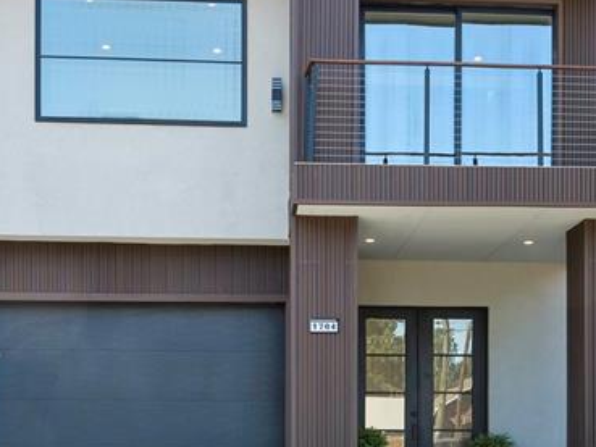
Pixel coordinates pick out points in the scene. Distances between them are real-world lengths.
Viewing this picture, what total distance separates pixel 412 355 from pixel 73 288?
404 cm

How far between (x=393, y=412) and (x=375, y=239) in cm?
226

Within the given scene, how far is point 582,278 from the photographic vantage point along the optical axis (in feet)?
40.9

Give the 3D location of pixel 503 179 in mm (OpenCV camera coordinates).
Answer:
(1996, -425, 11747)

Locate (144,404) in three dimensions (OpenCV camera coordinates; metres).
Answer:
(-1.68, 1.98, 13.64)

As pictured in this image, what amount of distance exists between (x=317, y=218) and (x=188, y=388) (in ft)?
8.75

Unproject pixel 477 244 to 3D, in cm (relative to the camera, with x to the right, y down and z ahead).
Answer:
(201, 23, 1359)

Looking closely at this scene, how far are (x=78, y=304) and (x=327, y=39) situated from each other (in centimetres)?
407

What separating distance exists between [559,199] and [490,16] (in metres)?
2.79

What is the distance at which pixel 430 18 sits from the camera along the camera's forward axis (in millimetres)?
13601

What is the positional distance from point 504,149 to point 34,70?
5.13m

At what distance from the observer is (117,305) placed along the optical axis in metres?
13.6

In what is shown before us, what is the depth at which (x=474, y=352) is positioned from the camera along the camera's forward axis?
1449cm

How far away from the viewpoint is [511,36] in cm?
1355

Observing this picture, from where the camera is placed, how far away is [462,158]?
13.1 metres

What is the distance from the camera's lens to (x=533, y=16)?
13585 mm

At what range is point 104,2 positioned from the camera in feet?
43.4

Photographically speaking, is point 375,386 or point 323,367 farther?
point 375,386

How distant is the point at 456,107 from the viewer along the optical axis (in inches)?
513
